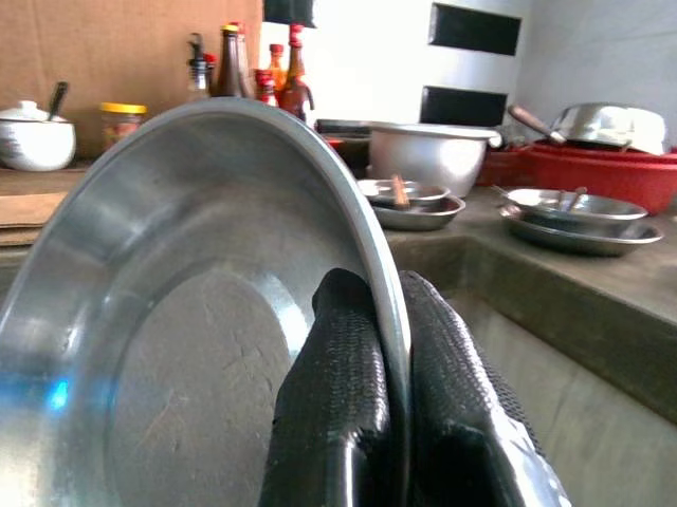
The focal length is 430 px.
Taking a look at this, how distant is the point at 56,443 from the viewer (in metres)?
0.154

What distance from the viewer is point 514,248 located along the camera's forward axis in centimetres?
50.4

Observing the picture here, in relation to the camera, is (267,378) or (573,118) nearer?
(267,378)

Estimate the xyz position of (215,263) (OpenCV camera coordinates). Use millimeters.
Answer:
(-45, 5, 155)

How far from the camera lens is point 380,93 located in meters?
1.070

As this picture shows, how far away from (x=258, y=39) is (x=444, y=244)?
0.662 m

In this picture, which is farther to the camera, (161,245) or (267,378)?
(161,245)

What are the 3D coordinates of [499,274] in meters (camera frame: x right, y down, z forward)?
(0.191, 0.030, 0.508)

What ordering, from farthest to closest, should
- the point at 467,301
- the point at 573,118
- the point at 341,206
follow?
the point at 573,118 > the point at 467,301 > the point at 341,206

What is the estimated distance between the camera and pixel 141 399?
0.502 feet

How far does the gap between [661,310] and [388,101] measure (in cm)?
85.2

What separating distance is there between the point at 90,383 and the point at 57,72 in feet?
2.845

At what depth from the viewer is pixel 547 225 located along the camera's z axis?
505mm

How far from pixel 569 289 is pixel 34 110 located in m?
0.885

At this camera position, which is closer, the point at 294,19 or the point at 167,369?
the point at 167,369

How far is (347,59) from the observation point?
1015 millimetres

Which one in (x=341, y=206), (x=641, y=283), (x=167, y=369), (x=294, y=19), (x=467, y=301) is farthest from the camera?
(x=294, y=19)

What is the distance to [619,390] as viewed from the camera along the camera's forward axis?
1.332 ft

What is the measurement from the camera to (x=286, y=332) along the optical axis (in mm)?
129

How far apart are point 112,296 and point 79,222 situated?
0.103 ft

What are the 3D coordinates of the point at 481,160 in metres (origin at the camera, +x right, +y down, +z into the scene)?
(0.257, -0.160, 0.770)

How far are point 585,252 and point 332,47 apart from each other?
74.7 cm

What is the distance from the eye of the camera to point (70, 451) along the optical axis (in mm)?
153
